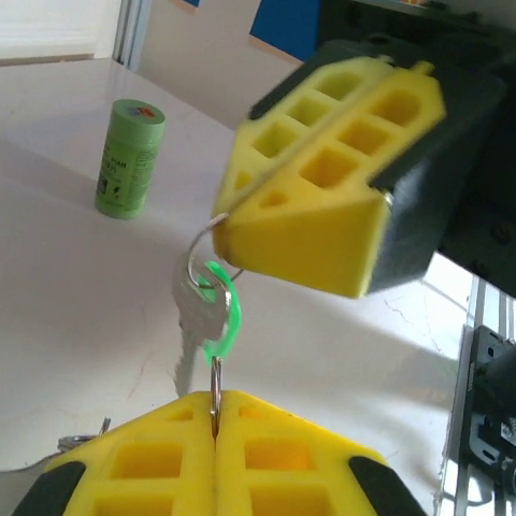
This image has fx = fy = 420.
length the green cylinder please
I'd say 0.114 metres.

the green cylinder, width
Roughly 0.048 metres.

